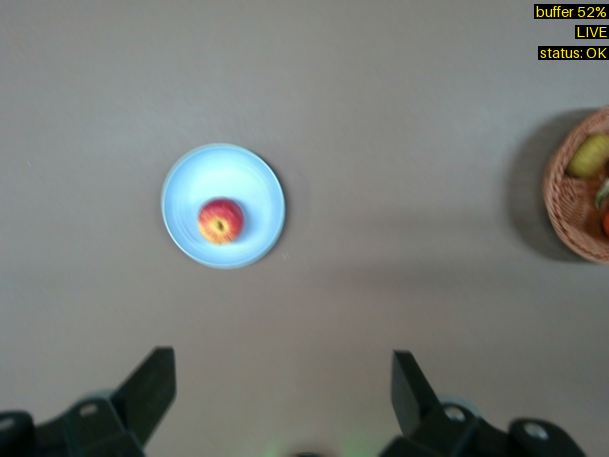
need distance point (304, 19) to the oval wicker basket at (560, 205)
The estimated distance from the oval wicker basket at (560, 205) to point (304, 19) is 50.6 cm.
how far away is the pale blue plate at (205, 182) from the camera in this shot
From where the picture was taken, the pale blue plate at (205, 182) is about 60.8 cm away.
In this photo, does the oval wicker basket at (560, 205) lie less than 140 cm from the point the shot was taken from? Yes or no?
yes
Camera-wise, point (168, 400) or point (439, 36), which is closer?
In this photo, of point (168, 400) and point (439, 36), the one closer to the camera is point (168, 400).
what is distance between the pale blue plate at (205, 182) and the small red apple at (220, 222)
The distance separating the pale blue plate at (205, 182) and the small red apple at (220, 222) is roughly 9.1 cm.
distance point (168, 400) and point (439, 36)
Taking depth into account, point (168, 400) and point (439, 36) are 62.4 cm apart.
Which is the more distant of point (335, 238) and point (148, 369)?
Between point (335, 238) and point (148, 369), the object deeper in the scene is point (335, 238).
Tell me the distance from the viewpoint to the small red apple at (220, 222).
The small red apple at (220, 222) lies at roughly 56.0 cm from the camera.
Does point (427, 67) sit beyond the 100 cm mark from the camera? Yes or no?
no
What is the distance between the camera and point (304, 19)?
Relative to the camera, point (304, 19) sits at a depth of 57.1 cm.
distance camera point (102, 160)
The range from the camera to point (102, 160) is 61.0 cm.
